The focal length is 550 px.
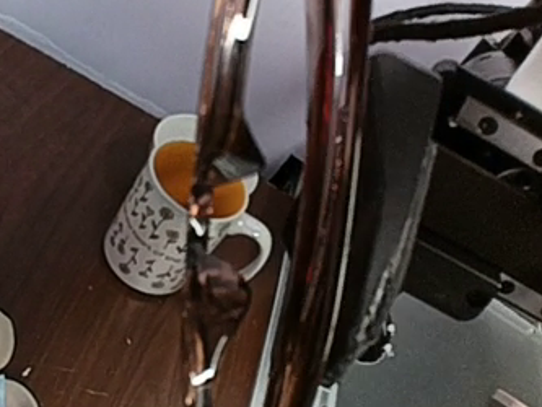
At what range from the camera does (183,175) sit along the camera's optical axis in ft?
1.502

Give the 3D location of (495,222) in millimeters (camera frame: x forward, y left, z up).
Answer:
(163, -70, -6)

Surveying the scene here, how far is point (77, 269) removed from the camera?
17.90 inches

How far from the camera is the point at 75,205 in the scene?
49.8 centimetres

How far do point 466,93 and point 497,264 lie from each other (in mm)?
56

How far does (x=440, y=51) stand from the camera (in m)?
0.614

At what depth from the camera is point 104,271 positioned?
46.9 cm

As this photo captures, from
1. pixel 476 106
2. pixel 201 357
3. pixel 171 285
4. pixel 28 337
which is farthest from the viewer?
pixel 171 285

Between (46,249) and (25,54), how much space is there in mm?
280

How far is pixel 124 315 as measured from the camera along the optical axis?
1.487ft

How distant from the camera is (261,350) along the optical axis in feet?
1.673

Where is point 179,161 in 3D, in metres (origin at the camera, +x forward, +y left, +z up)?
(0.453, 0.076, 0.035)

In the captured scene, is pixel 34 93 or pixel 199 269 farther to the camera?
pixel 34 93

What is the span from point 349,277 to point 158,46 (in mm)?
620

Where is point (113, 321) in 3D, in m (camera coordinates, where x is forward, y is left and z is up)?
(0.443, 0.132, -0.101)

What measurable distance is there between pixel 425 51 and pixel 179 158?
1.120ft

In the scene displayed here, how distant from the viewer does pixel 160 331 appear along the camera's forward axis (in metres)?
0.463

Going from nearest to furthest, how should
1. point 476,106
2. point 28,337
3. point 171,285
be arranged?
point 476,106 → point 28,337 → point 171,285

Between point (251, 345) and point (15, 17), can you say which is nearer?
point (251, 345)

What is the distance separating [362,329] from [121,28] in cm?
64.4

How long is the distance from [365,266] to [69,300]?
0.385m

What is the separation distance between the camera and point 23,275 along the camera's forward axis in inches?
16.50

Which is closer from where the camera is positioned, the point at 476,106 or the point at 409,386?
the point at 476,106
